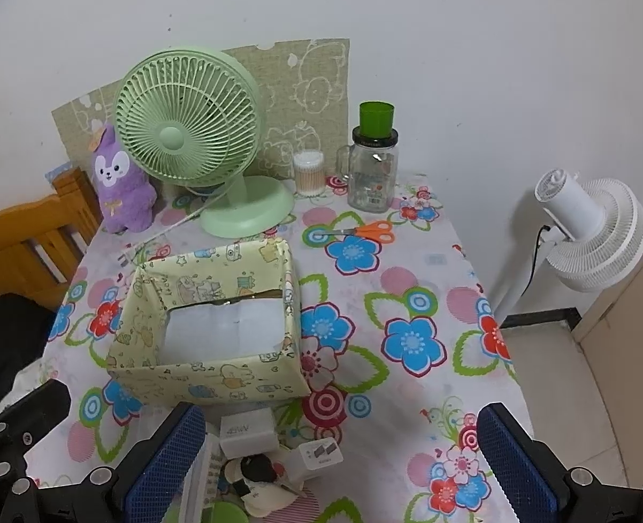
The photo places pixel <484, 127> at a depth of 0.60 m.
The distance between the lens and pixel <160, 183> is 0.64 m.
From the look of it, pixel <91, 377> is 0.37 m from the camera.
